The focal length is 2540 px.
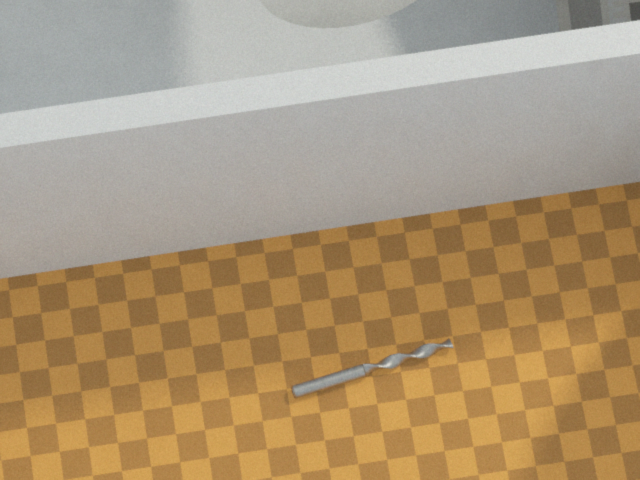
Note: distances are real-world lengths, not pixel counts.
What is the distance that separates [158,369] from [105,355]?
0.02 m

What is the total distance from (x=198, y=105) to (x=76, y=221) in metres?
0.09

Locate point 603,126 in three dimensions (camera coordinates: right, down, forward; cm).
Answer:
(9.1, -3.6, 81.5)

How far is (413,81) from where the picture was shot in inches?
29.68

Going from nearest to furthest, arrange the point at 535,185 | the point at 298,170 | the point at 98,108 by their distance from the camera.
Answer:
1. the point at 98,108
2. the point at 298,170
3. the point at 535,185

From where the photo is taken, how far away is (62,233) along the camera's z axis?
0.82 m

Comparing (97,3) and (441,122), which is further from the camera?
(97,3)

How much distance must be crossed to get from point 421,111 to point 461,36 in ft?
0.39

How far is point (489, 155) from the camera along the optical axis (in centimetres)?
82.2

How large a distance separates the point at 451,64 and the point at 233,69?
0.14 meters

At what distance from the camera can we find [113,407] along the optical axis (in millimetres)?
843

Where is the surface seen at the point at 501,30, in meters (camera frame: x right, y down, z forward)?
(0.064, -0.073, 0.887)

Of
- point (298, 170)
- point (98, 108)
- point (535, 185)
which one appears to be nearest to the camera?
point (98, 108)

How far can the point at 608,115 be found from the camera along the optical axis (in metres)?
0.81

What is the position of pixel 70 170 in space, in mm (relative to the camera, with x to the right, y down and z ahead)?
(-76, -21, 771)

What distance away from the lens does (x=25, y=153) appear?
75.1 cm

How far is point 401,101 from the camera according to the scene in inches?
30.04

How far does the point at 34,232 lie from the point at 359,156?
10.9 cm

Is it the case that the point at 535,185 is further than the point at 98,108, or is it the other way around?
the point at 535,185

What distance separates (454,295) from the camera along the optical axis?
85.9 centimetres

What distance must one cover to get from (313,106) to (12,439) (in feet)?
0.55

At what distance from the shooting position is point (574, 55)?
75.8 centimetres

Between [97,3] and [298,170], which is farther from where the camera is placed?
[97,3]
